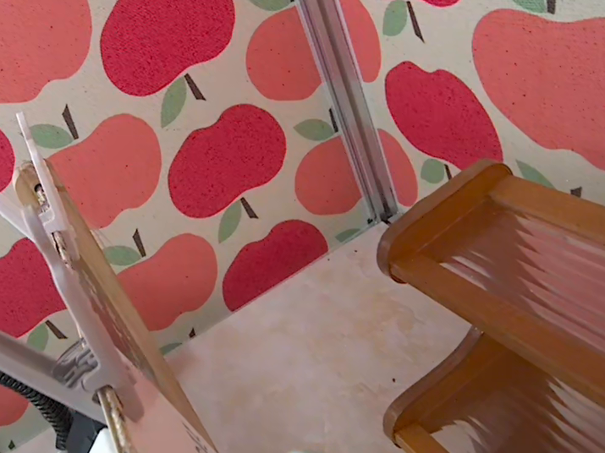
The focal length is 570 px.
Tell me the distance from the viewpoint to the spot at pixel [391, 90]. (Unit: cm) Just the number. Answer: 79
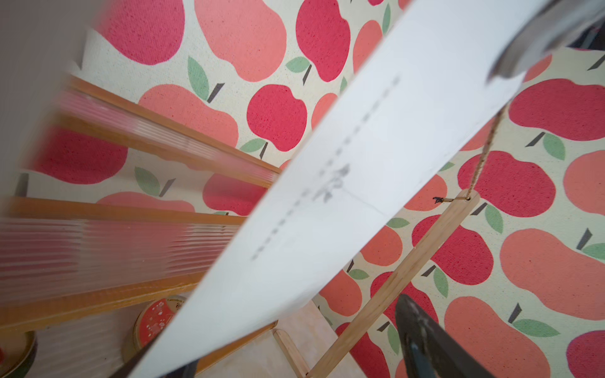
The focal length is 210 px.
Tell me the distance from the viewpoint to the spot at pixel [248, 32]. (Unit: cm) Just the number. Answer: 38
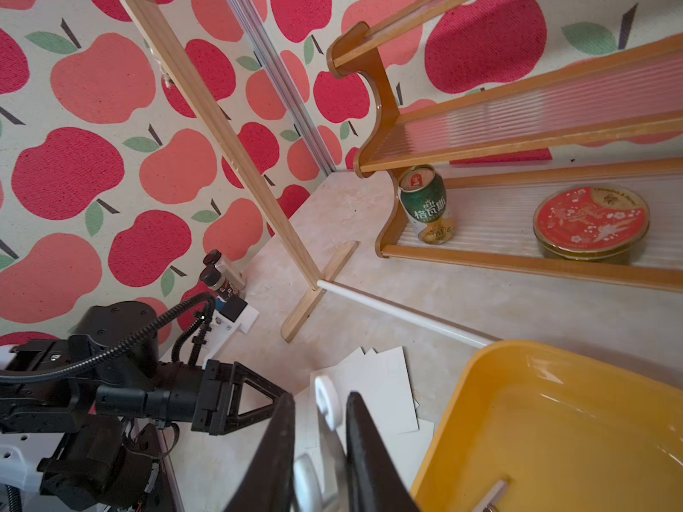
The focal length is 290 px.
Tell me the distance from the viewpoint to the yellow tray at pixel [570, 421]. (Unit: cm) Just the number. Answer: 28
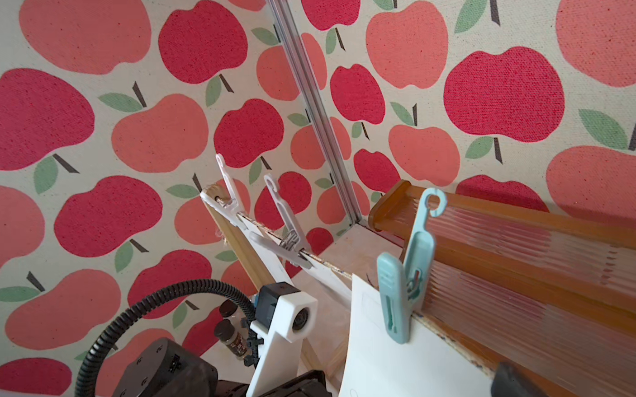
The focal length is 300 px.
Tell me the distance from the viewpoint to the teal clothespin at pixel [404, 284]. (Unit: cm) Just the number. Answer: 14
